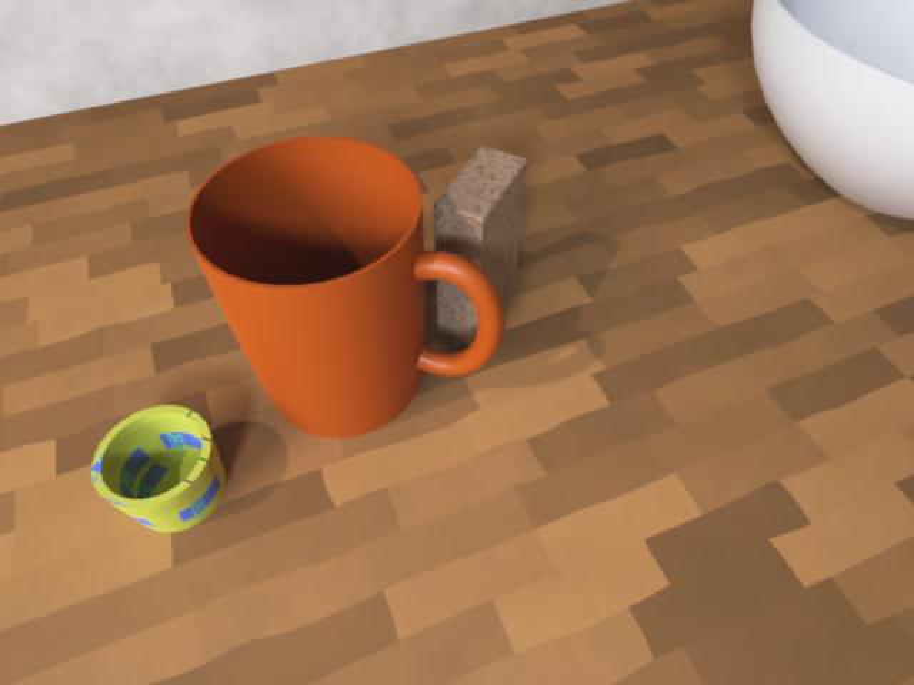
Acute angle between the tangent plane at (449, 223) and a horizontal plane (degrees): 90°
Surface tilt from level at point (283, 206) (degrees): 88°
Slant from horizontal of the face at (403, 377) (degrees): 86°
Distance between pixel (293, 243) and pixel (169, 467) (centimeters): 10.5 centimeters
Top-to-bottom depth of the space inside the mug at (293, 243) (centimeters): 9.5 centimeters
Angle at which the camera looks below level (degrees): 52°
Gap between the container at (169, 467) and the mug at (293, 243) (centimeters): 2.6 centimeters
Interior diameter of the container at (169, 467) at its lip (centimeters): 3.6 centimeters
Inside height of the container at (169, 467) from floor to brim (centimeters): 2.6 centimeters
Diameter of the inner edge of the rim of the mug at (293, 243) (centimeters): 7.6 centimeters
